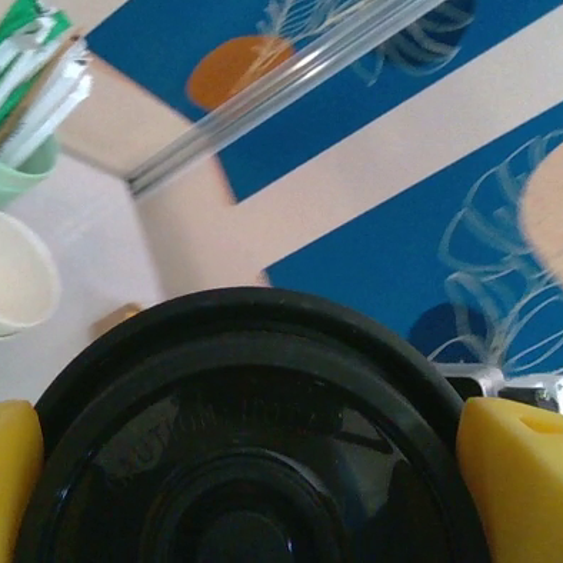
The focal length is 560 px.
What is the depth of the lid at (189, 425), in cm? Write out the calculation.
True size ≈ 7.1 cm
Opposite edges: (43, 425), (455, 425)
Apparent size = 455 - 43 = 412 px
Depth = focal length * true size / apparent size = 560 * 7.1 / 412 = 9.7 cm
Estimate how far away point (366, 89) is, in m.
0.795
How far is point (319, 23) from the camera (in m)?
0.781
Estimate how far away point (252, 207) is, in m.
0.836
